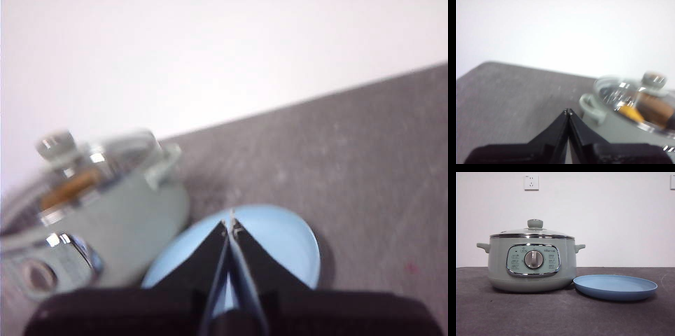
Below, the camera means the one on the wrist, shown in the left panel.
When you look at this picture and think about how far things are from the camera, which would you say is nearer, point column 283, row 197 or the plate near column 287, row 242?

The plate near column 287, row 242

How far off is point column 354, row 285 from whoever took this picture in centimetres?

28.7 cm

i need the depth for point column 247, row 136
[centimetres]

71.2 cm

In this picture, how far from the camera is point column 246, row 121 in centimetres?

80.5 cm

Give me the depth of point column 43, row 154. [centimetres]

40.6 cm

